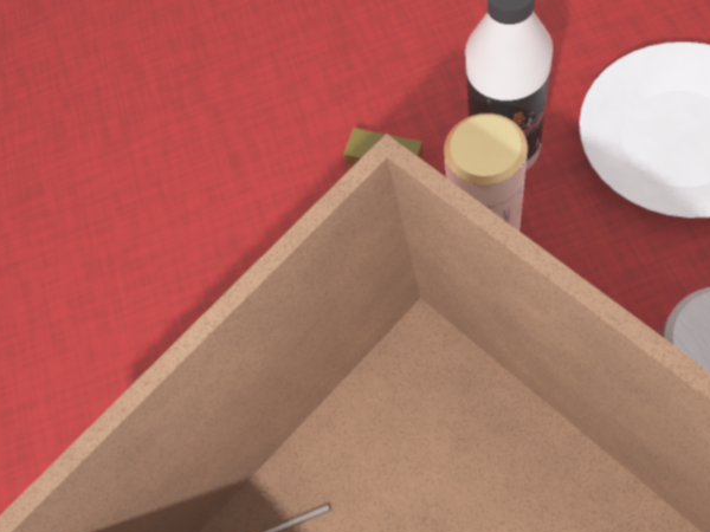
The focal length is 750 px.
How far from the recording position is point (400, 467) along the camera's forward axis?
0.54m

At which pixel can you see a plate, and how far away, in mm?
[689,129], 604 mm

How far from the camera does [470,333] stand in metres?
0.56

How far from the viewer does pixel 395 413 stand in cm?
55.6

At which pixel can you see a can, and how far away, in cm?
[489, 163], 47.5 cm

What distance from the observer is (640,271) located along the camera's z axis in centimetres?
57.1

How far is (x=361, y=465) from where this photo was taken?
0.55m

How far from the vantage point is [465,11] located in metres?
0.69

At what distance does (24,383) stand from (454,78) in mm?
450

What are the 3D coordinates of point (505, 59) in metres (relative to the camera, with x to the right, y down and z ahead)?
(0.099, -0.136, 0.491)

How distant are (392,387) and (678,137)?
306 millimetres

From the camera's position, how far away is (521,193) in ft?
1.69

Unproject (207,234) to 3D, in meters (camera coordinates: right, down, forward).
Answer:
(-0.127, -0.027, 0.644)

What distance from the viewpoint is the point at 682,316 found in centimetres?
44.3

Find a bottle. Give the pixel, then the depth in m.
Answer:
(510, 59), 0.491 m
